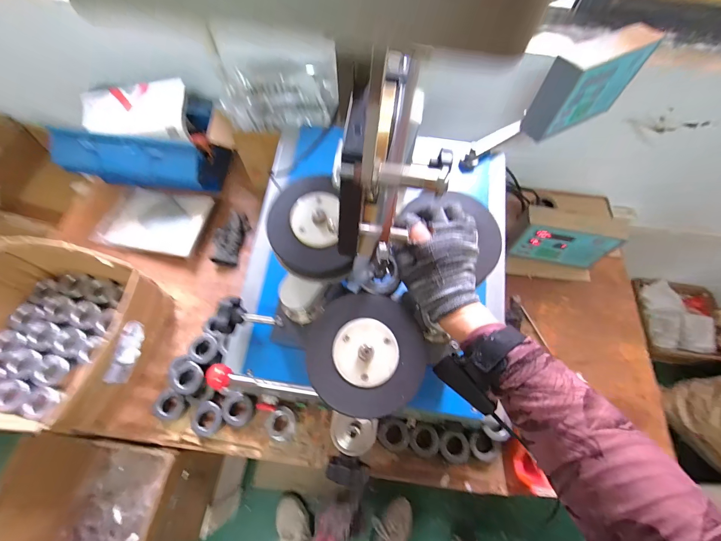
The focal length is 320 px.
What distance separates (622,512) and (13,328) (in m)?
1.061

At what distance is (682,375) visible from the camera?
4.193 feet

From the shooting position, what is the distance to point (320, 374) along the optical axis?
1.147ft

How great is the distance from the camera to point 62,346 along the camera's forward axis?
70.9 centimetres

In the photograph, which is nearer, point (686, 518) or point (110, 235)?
point (686, 518)

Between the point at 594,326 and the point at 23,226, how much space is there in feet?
5.050

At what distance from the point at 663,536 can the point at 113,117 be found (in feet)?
3.832

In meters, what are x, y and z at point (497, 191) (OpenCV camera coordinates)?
(0.289, -0.167, 0.681)

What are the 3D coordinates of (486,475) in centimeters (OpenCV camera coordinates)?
(26.1, 42.3, 66.4)

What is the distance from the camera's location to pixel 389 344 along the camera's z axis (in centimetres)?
35.5

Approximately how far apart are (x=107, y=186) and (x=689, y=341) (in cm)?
213.0

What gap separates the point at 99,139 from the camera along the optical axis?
2.468ft

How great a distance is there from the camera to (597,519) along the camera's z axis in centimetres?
23.2

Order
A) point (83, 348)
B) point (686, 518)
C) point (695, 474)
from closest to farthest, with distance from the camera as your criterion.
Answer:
point (686, 518)
point (83, 348)
point (695, 474)

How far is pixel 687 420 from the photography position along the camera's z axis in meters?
1.208

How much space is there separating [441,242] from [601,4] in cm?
73.5

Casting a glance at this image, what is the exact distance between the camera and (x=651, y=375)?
74.8cm

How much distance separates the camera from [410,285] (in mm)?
359

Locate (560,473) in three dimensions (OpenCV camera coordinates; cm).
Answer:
(16.0, 16.3, 25.8)

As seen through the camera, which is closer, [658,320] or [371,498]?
[371,498]

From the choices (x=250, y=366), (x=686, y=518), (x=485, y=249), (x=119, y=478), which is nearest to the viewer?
(x=686, y=518)

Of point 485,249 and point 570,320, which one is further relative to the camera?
point 570,320

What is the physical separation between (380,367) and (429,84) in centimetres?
78.0
